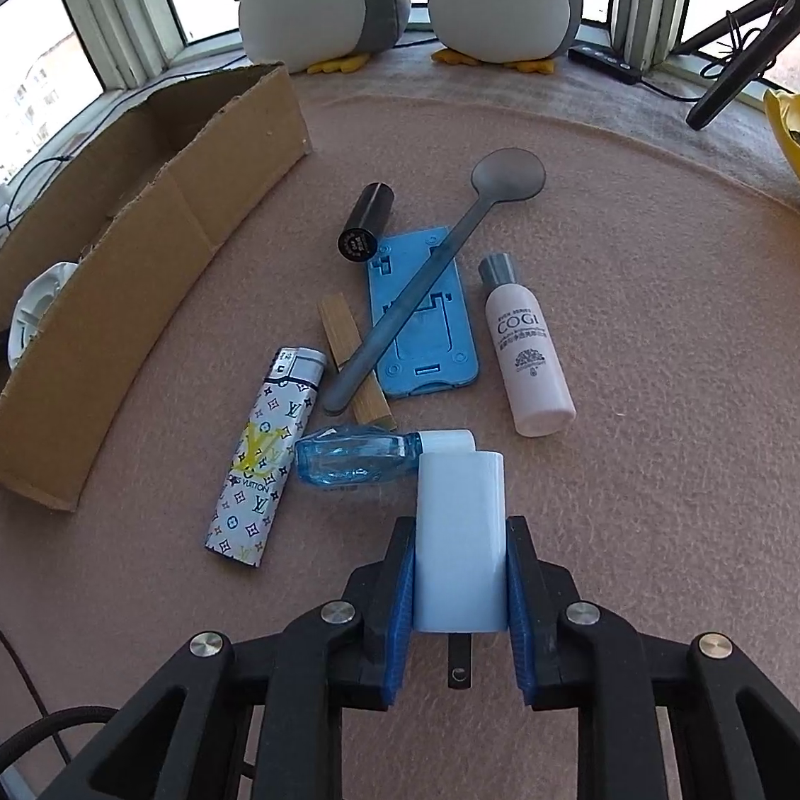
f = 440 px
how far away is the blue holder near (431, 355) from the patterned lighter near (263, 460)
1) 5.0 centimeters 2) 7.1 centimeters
2) 7.1 centimeters
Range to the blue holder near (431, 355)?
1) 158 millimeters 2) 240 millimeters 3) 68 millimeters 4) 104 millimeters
1) 158 millimeters
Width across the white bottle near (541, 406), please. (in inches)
0.7 inches
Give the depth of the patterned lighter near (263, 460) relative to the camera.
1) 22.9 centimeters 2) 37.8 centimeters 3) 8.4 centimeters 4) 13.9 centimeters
4) 13.9 centimeters
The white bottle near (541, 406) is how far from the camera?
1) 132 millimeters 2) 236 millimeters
1) 132 millimeters
